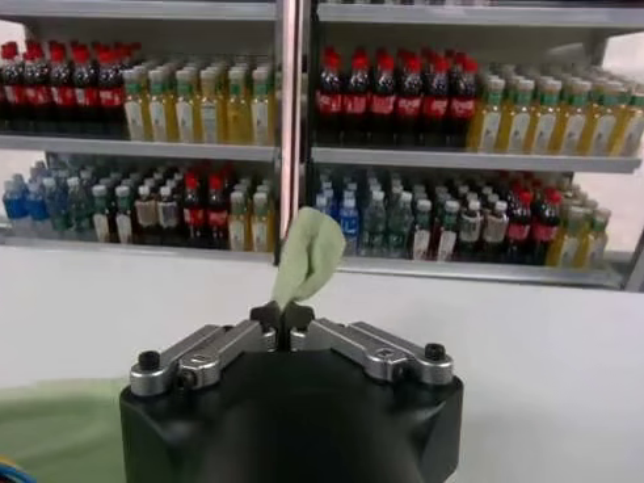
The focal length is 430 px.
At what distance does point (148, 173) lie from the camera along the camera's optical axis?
1445mm

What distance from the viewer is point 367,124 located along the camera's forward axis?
1222mm

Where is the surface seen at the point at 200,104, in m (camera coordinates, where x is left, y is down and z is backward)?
(0.343, -0.383, -1.190)

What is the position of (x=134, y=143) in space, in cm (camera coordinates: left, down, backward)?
(53.5, -27.8, -119.6)

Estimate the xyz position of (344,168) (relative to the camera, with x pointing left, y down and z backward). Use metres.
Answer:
(-0.073, -0.250, -1.504)

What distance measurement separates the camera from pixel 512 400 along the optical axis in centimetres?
31.6

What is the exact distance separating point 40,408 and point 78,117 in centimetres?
117.1

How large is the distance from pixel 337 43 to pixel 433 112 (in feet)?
1.352

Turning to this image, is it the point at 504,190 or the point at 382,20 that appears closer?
the point at 382,20

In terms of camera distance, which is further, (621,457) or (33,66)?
(33,66)

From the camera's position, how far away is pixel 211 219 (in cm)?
130.1

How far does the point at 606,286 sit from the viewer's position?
1.265 meters

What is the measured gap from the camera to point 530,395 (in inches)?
12.63

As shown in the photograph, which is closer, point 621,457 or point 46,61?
point 621,457

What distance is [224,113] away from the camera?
47.84 inches

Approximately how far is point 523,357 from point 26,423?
37.0 centimetres

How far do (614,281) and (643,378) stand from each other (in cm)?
108.9

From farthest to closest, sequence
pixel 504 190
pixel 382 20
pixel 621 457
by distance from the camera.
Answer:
1. pixel 504 190
2. pixel 382 20
3. pixel 621 457

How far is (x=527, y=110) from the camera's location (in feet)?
3.892

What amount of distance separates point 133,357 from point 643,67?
1.515m

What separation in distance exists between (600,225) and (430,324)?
1162 mm

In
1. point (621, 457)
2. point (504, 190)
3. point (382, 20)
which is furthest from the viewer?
point (504, 190)

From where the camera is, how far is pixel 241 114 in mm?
1207
